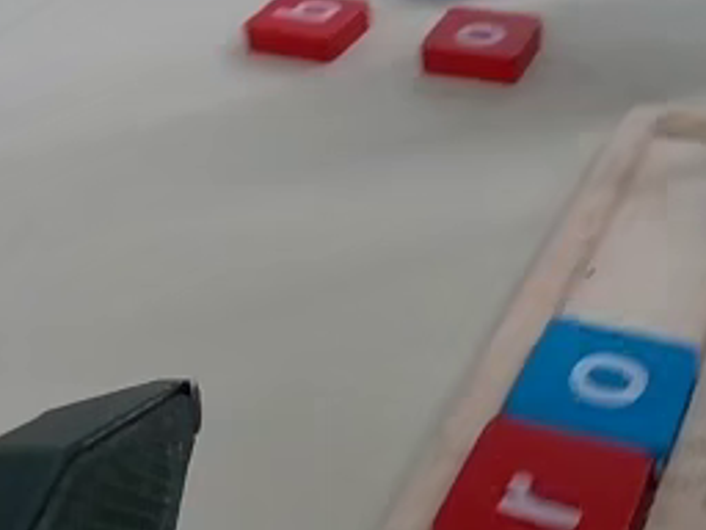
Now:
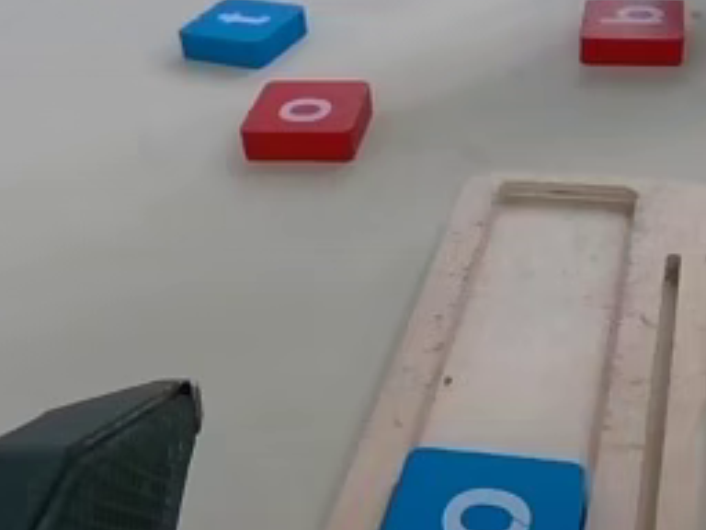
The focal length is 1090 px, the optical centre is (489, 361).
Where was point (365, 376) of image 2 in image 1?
[520, 260]
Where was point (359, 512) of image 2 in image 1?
[503, 361]
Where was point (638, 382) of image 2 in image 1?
out of view
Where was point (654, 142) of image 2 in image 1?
out of view
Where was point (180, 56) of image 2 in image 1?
out of view
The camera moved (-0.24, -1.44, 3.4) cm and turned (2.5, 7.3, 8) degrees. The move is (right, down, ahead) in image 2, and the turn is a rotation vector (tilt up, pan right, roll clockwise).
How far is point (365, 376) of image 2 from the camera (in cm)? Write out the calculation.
In image 1: (520, 260)
Lens distortion: small
With the camera's turn undone = (520, 260) rotated by (-2.5, -7.3, -8) degrees = (370, 314)
Shift in y = 314 − 376 = -62 px
Pixels from centre = 314 − 361 = -47 px
Depth = (focal length × move down − pixels from centre × move ahead) / shift = (1090 × (-1.44) − (-47) × 3.4) / (-62) = (-1569.6 − (-159.8)) / (-62) = -1409.8 / (-62) = 22.7 cm
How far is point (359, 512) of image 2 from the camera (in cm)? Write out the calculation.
In image 1: (503, 361)
Lens distortion: small
With the camera's turn undone = (503, 361) rotated by (-2.5, -7.3, -8) degrees = (367, 416)
Shift in y = 416 − 512 = -96 px
Pixels from centre = 416 − 361 = 55 px
Depth = (focal length × move down − pixels from centre × move ahead) / shift = (1090 × (-1.44) − 55 × 3.4) / (-96) = (-1569.6 − 187) / (-96) = -1756.6 / (-96) = 18.3 cm
